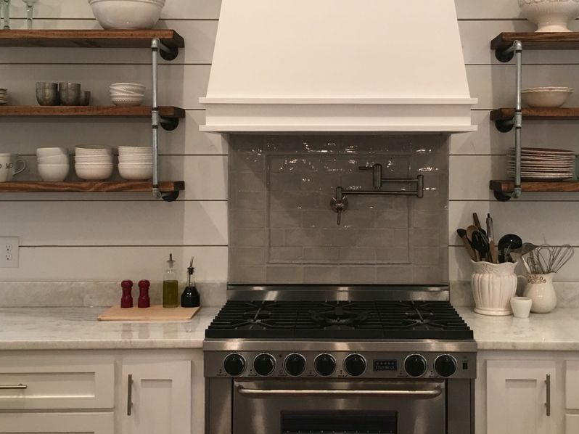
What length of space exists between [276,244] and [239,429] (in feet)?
2.62

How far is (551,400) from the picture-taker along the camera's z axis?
235cm

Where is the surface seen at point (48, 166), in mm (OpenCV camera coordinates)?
(-935, -200, 2805)

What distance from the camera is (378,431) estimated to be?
2.37 metres

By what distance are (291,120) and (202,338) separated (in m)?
0.79

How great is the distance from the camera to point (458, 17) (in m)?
2.86

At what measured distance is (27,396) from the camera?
8.02 feet

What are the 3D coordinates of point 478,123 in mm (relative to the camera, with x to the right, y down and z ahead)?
(784, -386, 2877)

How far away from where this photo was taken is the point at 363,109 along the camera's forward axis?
2370 mm

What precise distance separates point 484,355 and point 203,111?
147cm

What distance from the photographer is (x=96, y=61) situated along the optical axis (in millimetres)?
2943

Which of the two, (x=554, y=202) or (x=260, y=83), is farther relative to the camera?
(x=554, y=202)

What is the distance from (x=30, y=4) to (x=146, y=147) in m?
0.74

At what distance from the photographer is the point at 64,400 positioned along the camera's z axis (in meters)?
2.44

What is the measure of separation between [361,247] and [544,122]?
0.91 meters

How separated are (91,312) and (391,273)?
121 cm

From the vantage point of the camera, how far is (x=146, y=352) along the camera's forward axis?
7.97 feet

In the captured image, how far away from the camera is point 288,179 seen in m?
2.91

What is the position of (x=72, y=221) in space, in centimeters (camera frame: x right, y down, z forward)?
(-90, 2, 301)

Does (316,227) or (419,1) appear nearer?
(419,1)
